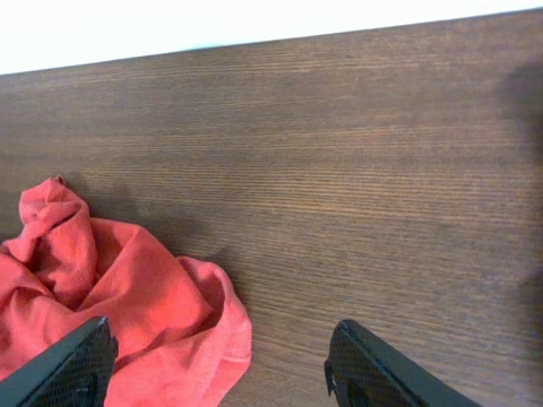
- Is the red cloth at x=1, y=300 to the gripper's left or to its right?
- Left
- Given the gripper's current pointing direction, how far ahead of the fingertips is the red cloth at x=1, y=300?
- 0.162 m
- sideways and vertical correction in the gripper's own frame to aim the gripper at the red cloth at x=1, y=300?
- Left: 0.178 m, then down: 0.123 m
